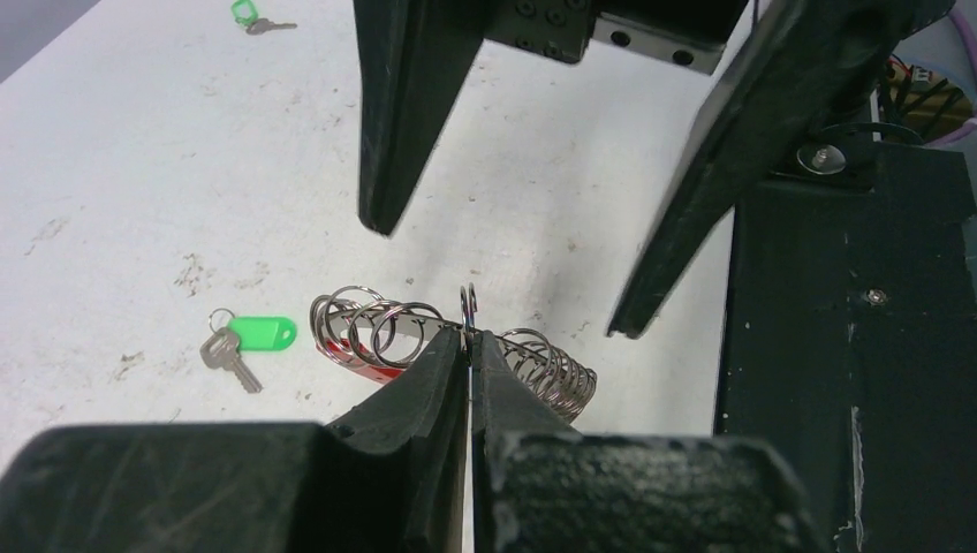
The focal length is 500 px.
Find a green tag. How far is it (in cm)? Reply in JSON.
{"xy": [266, 333], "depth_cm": 31.4}
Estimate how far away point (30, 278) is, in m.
0.362
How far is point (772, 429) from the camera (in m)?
0.258
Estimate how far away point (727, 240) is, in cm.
32.1
